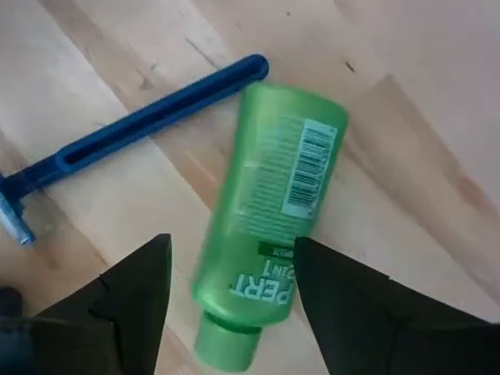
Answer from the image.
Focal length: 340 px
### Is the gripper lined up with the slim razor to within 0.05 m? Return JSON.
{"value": false}

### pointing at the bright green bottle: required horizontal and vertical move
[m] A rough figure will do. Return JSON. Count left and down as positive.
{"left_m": -0.02, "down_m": -0.04}

